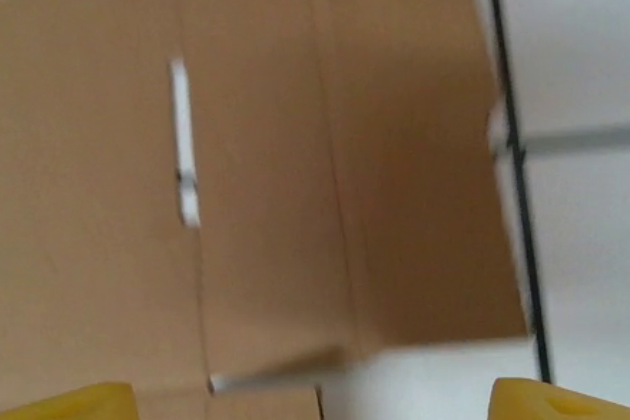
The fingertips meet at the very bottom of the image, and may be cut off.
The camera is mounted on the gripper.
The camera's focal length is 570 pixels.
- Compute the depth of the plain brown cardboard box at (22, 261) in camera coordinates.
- Approx. 200 millimetres.
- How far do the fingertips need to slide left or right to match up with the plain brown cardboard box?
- 101 millimetres left.
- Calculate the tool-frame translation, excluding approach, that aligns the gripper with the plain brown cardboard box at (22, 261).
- 101 millimetres left, then 36 millimetres down.
